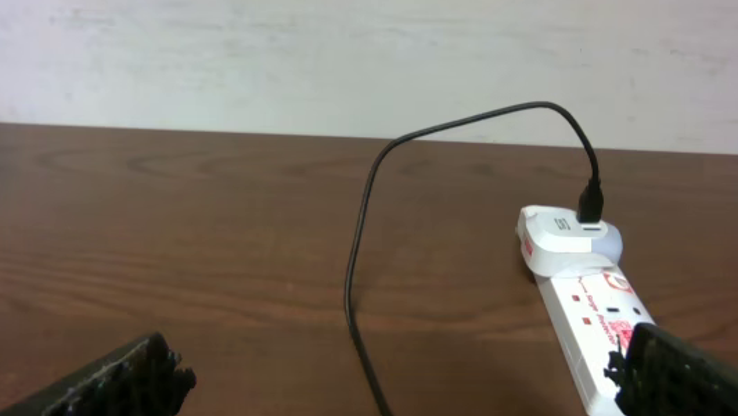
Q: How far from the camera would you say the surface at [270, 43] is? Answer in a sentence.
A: I'd say 571 millimetres.
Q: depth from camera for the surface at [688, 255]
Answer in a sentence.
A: I'd estimate 395 millimetres.
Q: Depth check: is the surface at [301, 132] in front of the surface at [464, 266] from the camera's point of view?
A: No
